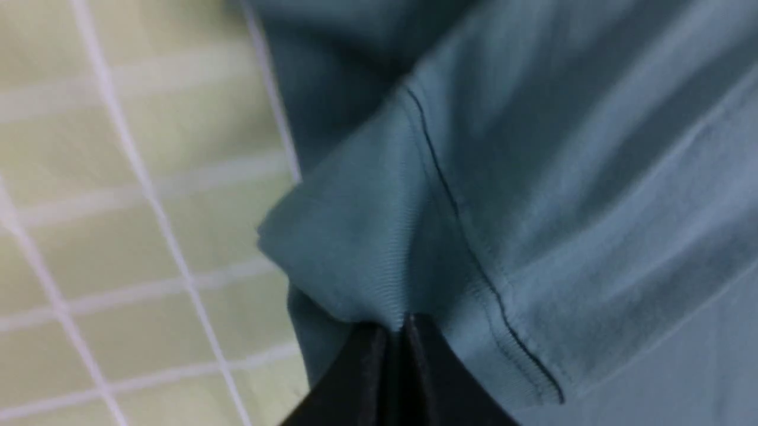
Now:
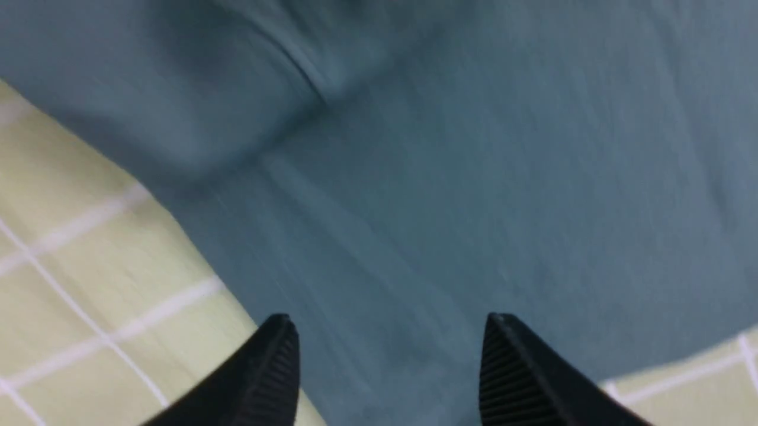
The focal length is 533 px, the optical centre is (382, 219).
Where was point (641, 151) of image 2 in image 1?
[684, 370]
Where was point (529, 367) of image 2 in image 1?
on the gripper
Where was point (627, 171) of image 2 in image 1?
[672, 381]
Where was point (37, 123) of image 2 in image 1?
[264, 273]
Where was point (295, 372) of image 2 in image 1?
on the gripper
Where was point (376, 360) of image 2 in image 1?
out of view
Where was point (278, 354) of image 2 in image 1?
on the gripper
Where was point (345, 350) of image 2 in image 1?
out of view
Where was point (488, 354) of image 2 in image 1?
on the gripper
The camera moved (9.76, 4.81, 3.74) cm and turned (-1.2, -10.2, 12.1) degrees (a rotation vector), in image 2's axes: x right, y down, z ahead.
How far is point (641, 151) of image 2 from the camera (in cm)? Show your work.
Same point in image 1: (684, 370)
Lens distortion: small
Without the rotation = (684, 370) rotated by (1.2, 10.2, -12.1) degrees = (851, 292)
Shift in x = 851 - 641 = 210 px
Pixels from centre = 851 - 382 = 469 px
Depth = (focal length * move right - pixels from centre * move ahead) / shift = (533 * 9.76 - 469 * 3.74) / 210 = (5202.08 - 1754.06) / 210 = 3448.02 / 210 = 16.4 cm
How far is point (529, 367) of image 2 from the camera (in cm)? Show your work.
Same point in image 1: it moves with the camera, so can't triangulate
Depth by eye ~ 9.1 cm
